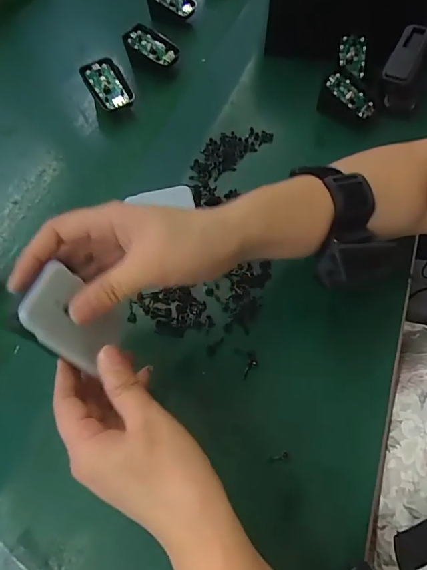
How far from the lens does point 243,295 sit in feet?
1.178

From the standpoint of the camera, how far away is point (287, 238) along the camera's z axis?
284 mm

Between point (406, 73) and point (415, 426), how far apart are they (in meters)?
0.381

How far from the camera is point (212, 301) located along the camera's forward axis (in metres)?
0.355

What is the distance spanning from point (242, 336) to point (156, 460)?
15.7 centimetres

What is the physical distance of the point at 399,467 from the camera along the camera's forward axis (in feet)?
0.978

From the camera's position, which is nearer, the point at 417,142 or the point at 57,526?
the point at 57,526

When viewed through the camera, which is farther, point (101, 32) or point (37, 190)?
point (101, 32)

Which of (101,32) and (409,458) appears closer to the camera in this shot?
(409,458)

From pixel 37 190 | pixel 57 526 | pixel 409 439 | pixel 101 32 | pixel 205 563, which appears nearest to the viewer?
pixel 205 563

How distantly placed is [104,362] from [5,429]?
13.3 cm

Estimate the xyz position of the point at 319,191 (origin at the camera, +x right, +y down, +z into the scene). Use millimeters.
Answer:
(77, -68, 289)

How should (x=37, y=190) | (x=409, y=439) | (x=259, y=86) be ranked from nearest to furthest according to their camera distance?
(x=409, y=439) → (x=37, y=190) → (x=259, y=86)

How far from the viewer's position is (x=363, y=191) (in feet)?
0.972

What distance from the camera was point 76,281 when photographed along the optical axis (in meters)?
0.241

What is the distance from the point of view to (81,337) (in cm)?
23.3

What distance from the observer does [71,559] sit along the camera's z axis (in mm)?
261

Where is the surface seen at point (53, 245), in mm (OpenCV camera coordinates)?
(-98, -24, 244)

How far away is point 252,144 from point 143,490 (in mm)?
372

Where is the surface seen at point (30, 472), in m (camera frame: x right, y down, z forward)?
(-0.134, 0.136, 0.290)

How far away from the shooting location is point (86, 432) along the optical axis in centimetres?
21.8

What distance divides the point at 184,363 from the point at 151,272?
11.7 centimetres

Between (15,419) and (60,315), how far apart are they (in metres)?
0.135
